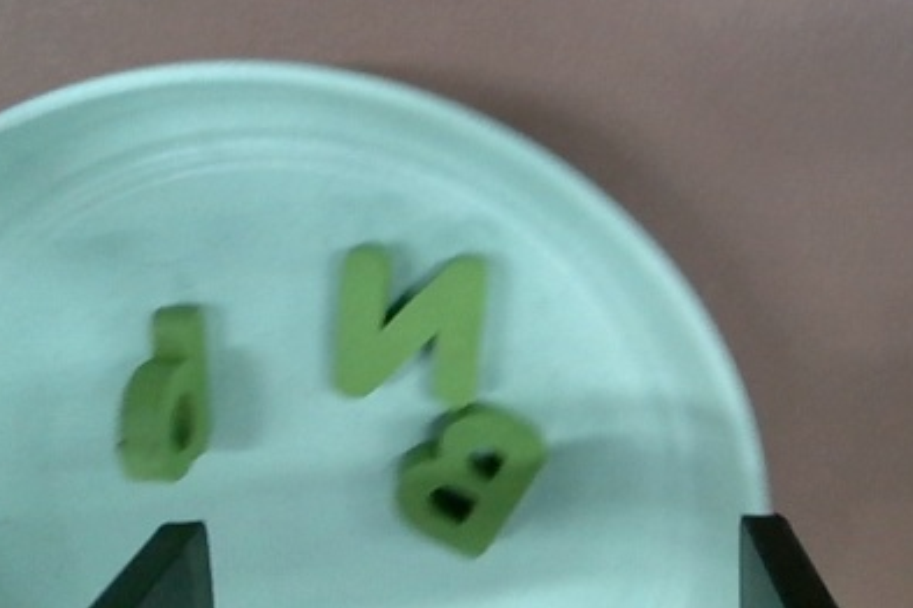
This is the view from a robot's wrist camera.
Should a hand pushing the green P-shaped letter seen at (168, 409) toward the gripper rest on its left side, camera's view?
yes
To approach the green P-shaped letter seen at (168, 409) from the side away from the small green letter seen at (463, 481), do I come in from the left or right, in the camera view?
left
